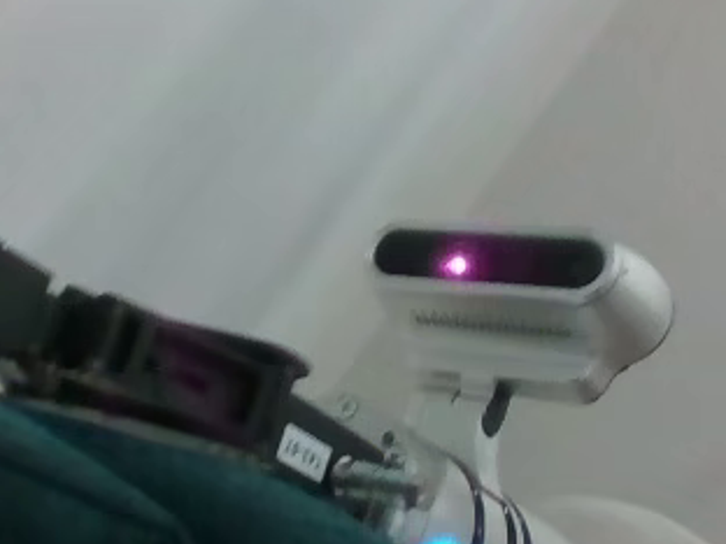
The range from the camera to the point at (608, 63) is 1.645 metres.
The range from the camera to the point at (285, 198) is 1.102 metres.
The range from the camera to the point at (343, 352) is 1.510 metres.
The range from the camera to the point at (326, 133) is 1.093 metres.
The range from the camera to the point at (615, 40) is 1.646 metres.
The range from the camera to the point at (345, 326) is 1.458 metres.
